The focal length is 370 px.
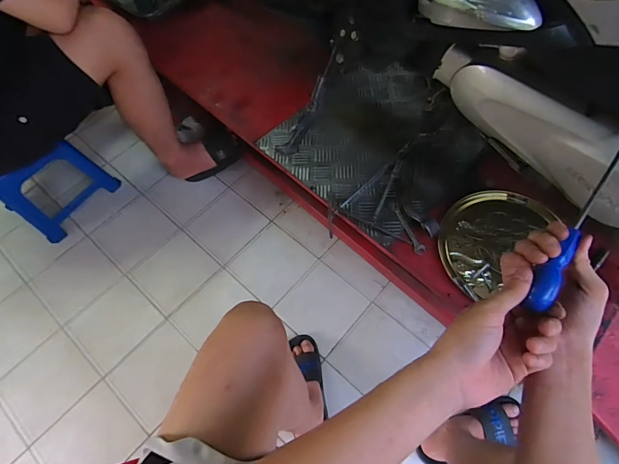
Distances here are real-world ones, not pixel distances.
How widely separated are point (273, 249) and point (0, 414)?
77.3cm

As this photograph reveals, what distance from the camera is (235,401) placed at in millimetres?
416

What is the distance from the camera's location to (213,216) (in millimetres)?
1176

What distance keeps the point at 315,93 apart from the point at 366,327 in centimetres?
60.2

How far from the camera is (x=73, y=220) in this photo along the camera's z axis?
1.207 meters

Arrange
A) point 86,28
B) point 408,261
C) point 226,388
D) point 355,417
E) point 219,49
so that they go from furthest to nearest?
point 219,49, point 86,28, point 408,261, point 226,388, point 355,417

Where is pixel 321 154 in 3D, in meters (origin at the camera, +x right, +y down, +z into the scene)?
(0.030, -0.178, 0.843)

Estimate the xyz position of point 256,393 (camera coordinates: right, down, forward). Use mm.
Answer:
(-59, 186, 430)

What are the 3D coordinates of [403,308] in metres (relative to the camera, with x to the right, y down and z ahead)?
(0.256, 0.207, 0.967)

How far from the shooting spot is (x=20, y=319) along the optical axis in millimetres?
1088

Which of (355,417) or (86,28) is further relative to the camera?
(86,28)

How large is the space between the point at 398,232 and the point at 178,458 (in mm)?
524

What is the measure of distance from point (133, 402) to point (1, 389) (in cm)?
35.7

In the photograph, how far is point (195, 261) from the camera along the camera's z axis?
1109 mm

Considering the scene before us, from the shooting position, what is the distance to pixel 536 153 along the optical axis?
1.583 feet

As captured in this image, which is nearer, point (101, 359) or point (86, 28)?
point (86, 28)

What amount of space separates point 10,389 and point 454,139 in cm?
126.8

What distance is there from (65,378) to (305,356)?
61.4cm

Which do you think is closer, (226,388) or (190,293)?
(226,388)

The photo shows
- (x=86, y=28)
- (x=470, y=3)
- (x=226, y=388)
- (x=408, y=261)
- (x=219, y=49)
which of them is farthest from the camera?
(x=219, y=49)

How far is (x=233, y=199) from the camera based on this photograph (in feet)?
3.956

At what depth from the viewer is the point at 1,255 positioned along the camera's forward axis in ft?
3.877

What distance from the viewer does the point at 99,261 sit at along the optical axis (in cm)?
113.1
